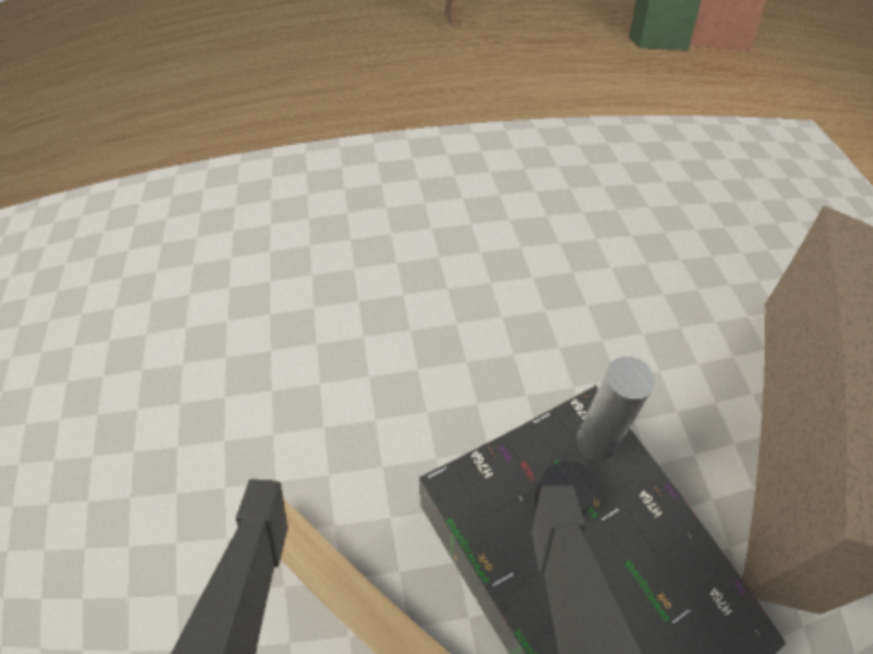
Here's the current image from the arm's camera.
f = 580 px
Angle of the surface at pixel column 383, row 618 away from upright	90°
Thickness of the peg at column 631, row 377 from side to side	0.8 inches
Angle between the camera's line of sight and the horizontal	53°
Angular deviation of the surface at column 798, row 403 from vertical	0°
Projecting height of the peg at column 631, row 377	2.2 inches
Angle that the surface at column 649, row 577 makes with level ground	0°
